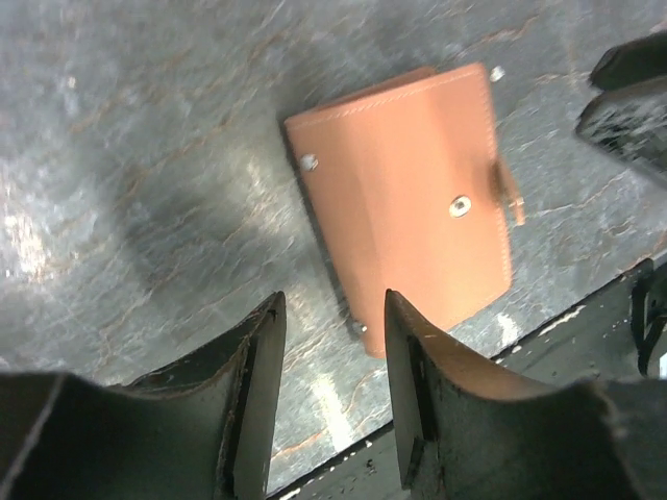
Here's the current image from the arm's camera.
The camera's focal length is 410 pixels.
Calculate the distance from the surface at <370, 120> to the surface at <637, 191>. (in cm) About 22.3 centimetres apart.
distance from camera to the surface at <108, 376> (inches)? It's 5.6 inches away.
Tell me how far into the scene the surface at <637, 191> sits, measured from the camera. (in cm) Depth: 26.8 centimetres.
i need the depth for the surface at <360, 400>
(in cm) Roughly 19.8 centimetres from the viewpoint.
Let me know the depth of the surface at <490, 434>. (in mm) That's 49 millimetres.
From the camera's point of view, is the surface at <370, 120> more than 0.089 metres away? Yes.
